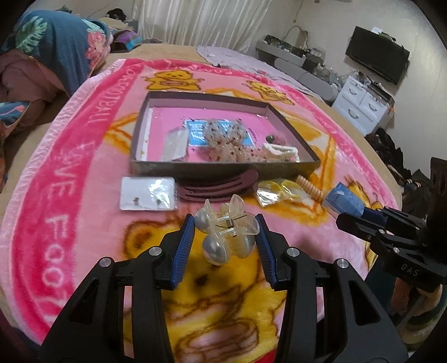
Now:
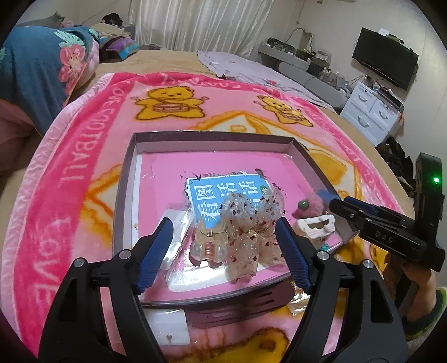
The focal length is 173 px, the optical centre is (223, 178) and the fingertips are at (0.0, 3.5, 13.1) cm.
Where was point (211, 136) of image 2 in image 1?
[204, 97]
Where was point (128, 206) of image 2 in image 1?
[142, 131]
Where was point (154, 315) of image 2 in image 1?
[150, 181]
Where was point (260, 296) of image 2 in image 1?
[232, 181]
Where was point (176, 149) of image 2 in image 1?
[178, 105]
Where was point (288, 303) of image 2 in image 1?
[255, 192]
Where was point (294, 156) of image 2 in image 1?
[269, 117]
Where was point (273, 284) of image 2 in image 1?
[242, 168]
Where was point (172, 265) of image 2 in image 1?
[170, 159]
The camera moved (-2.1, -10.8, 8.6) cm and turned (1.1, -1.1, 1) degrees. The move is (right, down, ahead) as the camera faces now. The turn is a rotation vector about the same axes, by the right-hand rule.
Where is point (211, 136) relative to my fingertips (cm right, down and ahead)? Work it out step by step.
In image 1: (204, 97)
Lens distortion: too large to triangulate
Estimated depth ≈ 27.9 cm
Right of the camera = (x − centre x) × depth / focal length = (211 − 223) × 27.9 / 173 = -1.9 cm
Down from the camera = (y − centre y) × depth / focal length = (136 − 178) × 27.9 / 173 = -6.8 cm
Offset = (right, down, depth) − fingertips = (-1.9, -6.8, 27.9) − (0.0, 3.5, 13.1) = (-1.9, -10.3, 14.8) cm
If I closed now, would that point be between the fingertips? no
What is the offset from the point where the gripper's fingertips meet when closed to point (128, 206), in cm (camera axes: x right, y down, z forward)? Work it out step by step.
In image 1: (142, 131)
Lens distortion: too large to triangulate
Estimated depth ≈ 17.9 cm
Right of the camera ≈ -11.1 cm
Down from the camera ≈ 3.3 cm
Offset = (right, down, depth) − fingertips = (-11.1, 3.3, 17.9) − (0.0, 3.5, 13.1) = (-11.1, -0.2, 4.8) cm
If I closed now, would that point be between the fingertips? no
